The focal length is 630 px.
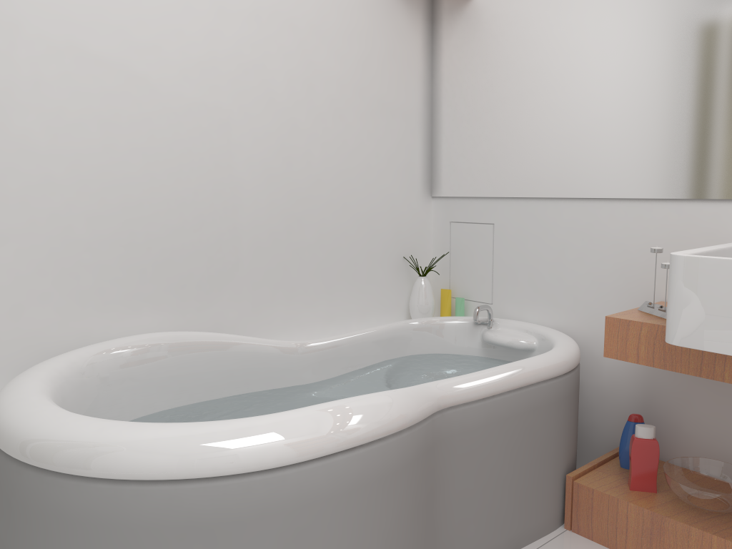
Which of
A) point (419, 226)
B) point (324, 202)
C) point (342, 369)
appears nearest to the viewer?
point (342, 369)

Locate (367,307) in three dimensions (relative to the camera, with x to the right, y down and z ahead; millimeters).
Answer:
(7, 138, 2629)

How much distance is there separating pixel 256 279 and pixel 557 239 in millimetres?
1116

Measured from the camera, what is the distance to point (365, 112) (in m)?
2.52

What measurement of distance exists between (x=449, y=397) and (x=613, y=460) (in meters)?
0.83

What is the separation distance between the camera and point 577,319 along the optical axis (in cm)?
232

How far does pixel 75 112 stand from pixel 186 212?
441 mm

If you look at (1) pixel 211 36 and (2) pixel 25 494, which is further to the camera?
(1) pixel 211 36

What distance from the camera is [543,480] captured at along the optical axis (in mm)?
1945

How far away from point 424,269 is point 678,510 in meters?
1.30

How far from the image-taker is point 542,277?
2.42 metres

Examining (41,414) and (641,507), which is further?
(641,507)

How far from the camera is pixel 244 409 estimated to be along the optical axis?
190 centimetres

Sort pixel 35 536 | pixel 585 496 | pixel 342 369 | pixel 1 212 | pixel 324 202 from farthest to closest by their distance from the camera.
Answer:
1. pixel 324 202
2. pixel 342 369
3. pixel 585 496
4. pixel 1 212
5. pixel 35 536

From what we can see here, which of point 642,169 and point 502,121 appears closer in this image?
point 642,169

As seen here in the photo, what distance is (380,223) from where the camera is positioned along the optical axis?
8.63 ft

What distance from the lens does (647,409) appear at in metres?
2.15

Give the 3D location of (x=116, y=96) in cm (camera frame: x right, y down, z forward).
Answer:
(-75, -53, 189)

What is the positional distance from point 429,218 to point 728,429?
55.1 inches

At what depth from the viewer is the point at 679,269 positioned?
4.90ft

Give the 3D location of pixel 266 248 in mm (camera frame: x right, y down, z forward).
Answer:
(-357, -94, 2284)

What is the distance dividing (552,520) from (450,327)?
31.7 inches

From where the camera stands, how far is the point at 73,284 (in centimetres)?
187
